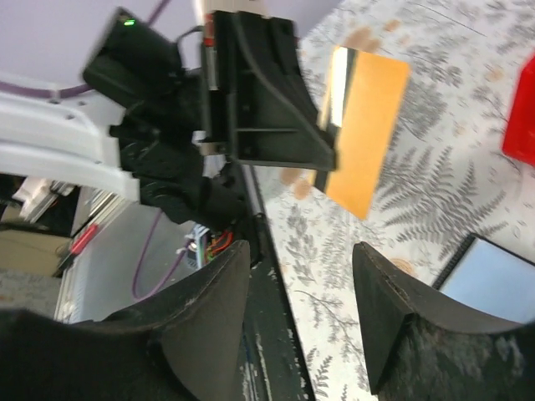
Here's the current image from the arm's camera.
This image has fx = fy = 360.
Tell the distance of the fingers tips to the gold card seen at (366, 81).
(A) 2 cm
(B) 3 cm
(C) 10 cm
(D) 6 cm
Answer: (C)
